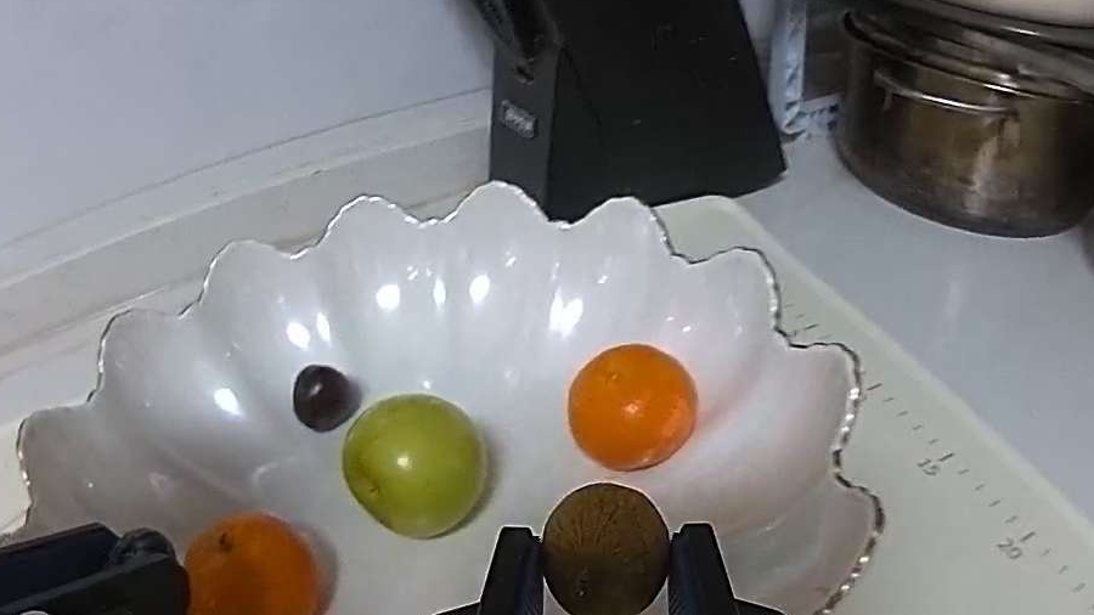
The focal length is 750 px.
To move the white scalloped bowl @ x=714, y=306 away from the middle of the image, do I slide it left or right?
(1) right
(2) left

(1) right

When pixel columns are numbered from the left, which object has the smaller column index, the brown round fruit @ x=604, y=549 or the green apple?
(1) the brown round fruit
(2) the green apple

(2) the green apple

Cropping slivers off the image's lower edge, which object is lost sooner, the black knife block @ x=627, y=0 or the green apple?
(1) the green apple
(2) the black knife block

(1) the green apple

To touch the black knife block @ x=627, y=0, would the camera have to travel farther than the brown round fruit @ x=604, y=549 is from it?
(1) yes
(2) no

(1) yes

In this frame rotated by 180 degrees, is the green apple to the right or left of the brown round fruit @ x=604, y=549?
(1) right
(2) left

(1) right

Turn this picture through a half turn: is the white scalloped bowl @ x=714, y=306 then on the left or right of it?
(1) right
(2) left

(2) left

